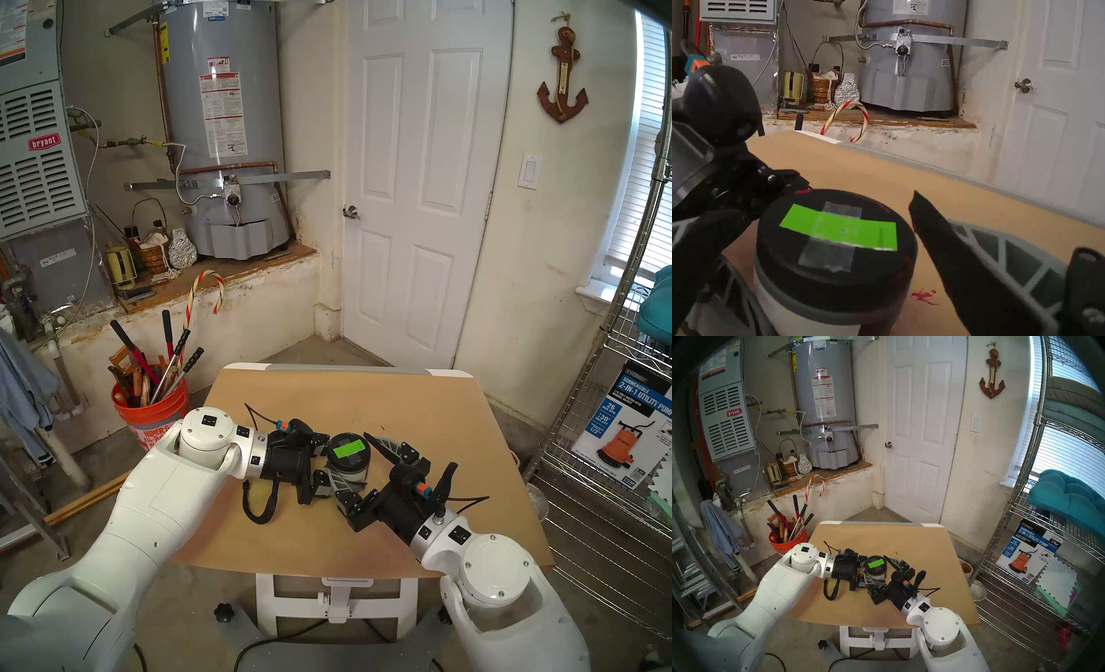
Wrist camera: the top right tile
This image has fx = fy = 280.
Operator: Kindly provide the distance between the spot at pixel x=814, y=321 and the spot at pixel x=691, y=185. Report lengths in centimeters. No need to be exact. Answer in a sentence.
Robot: Measured in 3D, the distance from the spot at pixel x=814, y=321 to the spot at pixel x=691, y=185 is 9 centimeters.
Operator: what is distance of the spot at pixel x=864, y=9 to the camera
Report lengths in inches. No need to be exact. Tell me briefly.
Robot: The spot at pixel x=864, y=9 sits 62 inches from the camera.
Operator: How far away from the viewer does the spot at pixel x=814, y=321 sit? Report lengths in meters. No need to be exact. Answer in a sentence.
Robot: In camera coordinates, the spot at pixel x=814, y=321 has a depth of 0.10 meters.
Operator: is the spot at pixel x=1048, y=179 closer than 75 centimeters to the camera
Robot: no
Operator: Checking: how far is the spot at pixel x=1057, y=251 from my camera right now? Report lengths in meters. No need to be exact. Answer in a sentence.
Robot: Seen from the camera, the spot at pixel x=1057, y=251 lies at a depth of 0.28 meters.
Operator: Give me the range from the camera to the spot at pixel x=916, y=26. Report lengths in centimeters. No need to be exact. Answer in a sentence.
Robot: In this image, the depth of the spot at pixel x=916, y=26 is roughly 147 centimeters.
